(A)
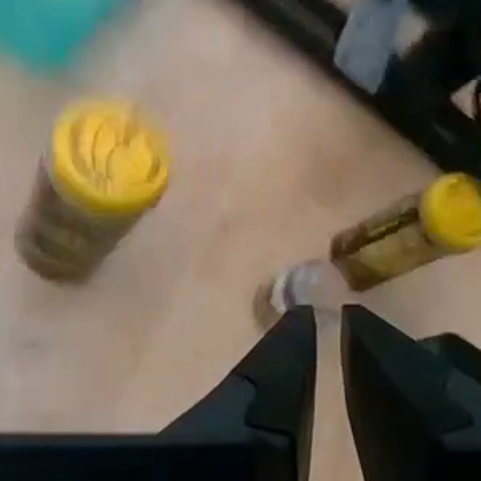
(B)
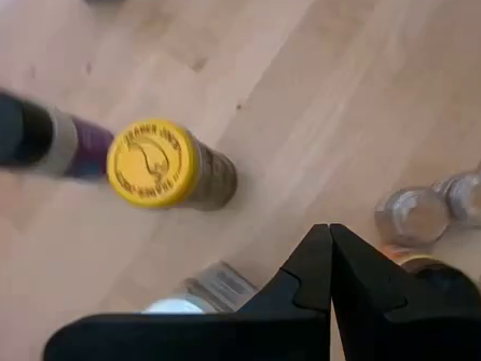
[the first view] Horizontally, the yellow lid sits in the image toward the left.
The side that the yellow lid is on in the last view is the left.
